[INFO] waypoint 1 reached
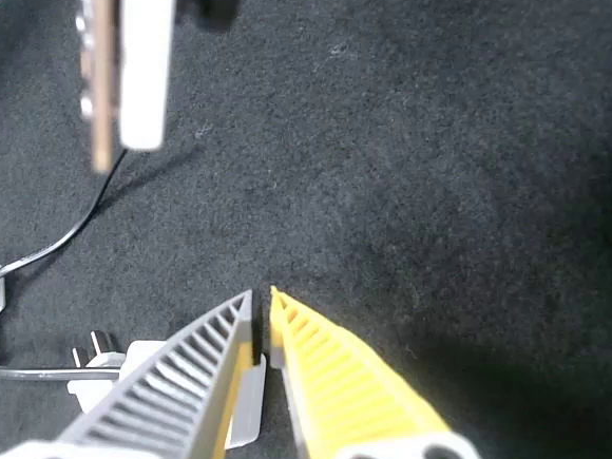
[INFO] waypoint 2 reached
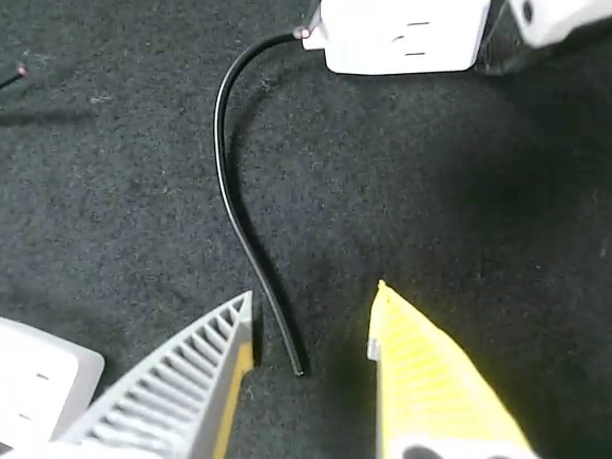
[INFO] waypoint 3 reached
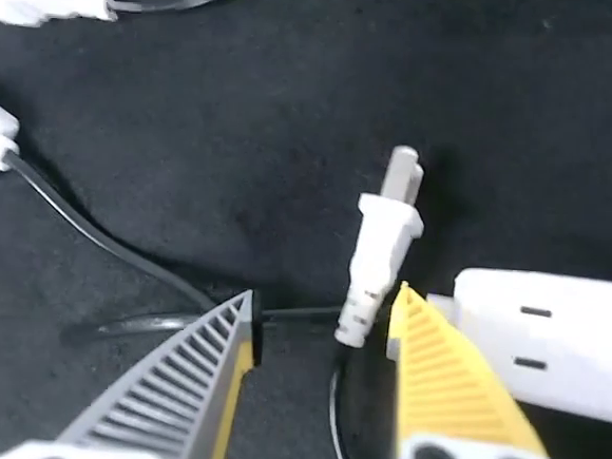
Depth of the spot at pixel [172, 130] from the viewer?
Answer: 16.4 cm
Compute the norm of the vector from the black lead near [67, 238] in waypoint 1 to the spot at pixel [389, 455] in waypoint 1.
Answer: 20.8 cm
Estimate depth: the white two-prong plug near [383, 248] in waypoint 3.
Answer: 13.0 cm
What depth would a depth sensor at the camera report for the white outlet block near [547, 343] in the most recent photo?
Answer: 11.5 cm
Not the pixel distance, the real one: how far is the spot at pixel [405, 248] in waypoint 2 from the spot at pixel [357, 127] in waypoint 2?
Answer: 4.6 cm
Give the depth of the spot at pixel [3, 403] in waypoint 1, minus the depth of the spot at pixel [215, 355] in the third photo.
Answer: 13.2 cm
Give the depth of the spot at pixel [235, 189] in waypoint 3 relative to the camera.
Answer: 15.7 cm
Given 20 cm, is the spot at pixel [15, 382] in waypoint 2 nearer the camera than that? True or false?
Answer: True
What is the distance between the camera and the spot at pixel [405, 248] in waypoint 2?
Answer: 15.8 cm
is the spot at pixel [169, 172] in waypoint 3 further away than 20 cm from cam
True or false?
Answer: False
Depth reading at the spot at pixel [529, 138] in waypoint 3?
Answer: 13.8 cm
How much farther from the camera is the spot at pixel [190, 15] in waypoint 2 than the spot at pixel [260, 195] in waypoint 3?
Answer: 3.3 cm
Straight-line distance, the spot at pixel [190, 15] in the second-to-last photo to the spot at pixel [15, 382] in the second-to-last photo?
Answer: 14.5 cm
